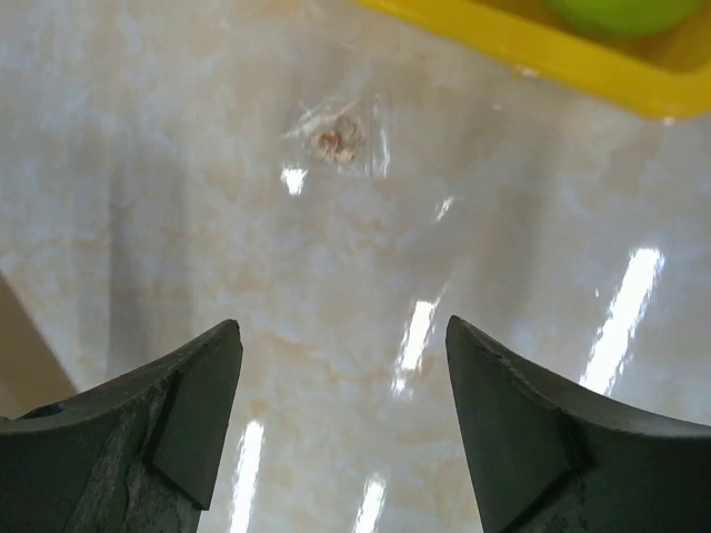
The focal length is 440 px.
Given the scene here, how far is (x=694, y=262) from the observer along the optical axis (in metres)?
0.176

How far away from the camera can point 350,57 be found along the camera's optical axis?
8.36 inches

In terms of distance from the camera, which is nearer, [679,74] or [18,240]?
[679,74]

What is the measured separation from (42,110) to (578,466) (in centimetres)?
36.8

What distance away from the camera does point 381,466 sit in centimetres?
24.9

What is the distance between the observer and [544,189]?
19.1cm

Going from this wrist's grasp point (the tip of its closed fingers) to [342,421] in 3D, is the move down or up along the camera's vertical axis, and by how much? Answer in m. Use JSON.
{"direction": "down", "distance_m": 0.068}

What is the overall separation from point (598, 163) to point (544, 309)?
0.067 metres

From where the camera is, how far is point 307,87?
0.223 m

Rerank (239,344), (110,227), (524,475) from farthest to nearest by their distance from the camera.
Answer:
1. (110,227)
2. (239,344)
3. (524,475)

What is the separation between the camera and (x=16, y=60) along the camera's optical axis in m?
0.297

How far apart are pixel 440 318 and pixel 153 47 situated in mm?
227

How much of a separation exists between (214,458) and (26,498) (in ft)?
0.228

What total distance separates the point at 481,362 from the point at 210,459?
0.076m

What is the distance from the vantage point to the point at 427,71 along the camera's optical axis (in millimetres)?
200

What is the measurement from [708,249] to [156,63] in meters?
0.295

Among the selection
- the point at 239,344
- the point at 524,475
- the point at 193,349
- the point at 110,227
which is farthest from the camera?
the point at 110,227

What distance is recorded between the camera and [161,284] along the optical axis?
285mm

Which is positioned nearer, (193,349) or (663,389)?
(193,349)

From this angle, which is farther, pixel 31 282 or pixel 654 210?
pixel 31 282

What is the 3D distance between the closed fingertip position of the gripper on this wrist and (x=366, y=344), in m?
0.092

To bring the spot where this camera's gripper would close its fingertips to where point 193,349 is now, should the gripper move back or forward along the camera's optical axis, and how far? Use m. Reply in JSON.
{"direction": "back", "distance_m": 0.038}

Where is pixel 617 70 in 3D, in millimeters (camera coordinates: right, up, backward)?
(74, 57, -122)

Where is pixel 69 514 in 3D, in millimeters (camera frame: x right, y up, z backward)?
(-40, -34, -61)

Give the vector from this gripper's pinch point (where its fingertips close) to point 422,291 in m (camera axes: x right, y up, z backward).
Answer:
(0.038, 0.009, -0.072)

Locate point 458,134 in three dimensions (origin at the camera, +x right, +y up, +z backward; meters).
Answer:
(0.048, 0.063, -0.201)

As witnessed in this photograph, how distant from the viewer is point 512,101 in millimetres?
190
